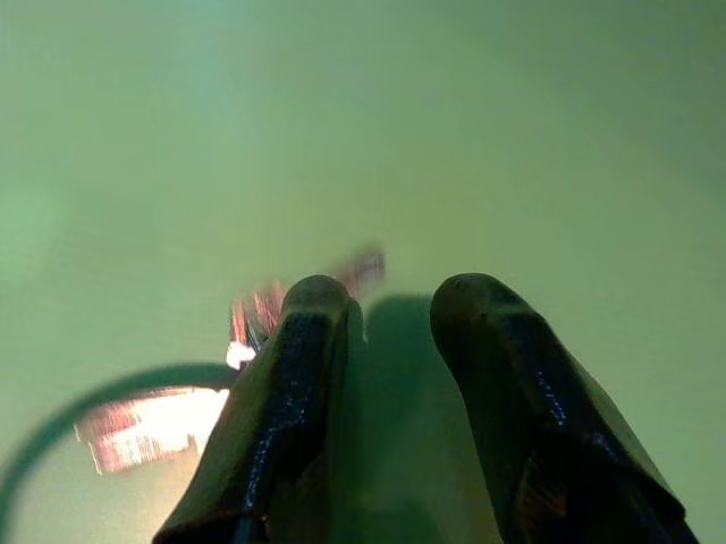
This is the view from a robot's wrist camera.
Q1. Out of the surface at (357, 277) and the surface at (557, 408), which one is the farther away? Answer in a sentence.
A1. In this photo, of the surface at (357, 277) and the surface at (557, 408), the more distant one is the surface at (357, 277).

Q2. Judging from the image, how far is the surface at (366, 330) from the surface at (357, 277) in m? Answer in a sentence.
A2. distance from the surface at (366, 330) to the surface at (357, 277) is roughly 0.015 metres

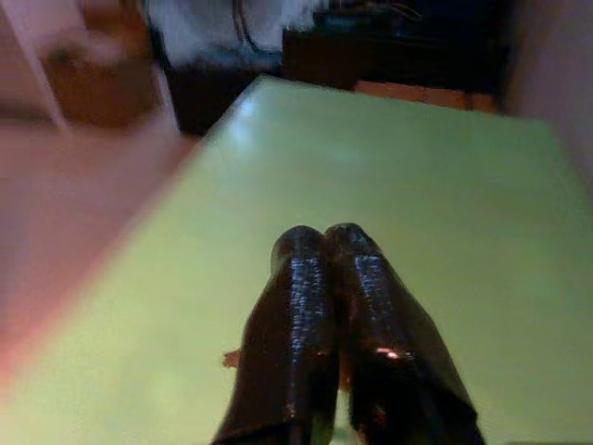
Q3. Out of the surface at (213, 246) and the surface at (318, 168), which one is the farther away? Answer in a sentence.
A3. In this photo, of the surface at (213, 246) and the surface at (318, 168), the more distant one is the surface at (318, 168).

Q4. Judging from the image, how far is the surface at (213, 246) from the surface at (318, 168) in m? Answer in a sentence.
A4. distance from the surface at (213, 246) to the surface at (318, 168) is roughly 0.168 metres

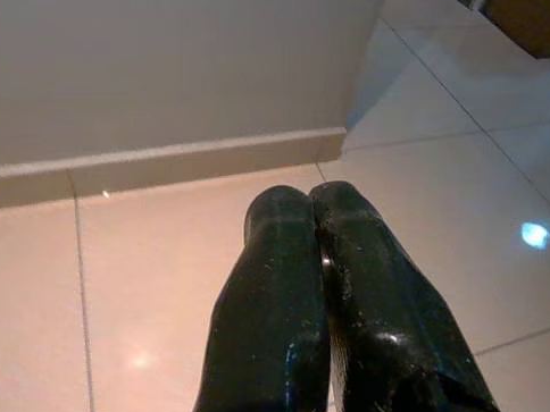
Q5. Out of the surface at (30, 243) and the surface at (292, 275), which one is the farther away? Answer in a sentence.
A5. In this photo, of the surface at (30, 243) and the surface at (292, 275), the more distant one is the surface at (30, 243).

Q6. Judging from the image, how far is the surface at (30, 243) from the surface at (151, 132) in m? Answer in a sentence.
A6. distance from the surface at (30, 243) to the surface at (151, 132) is roughly 0.307 metres

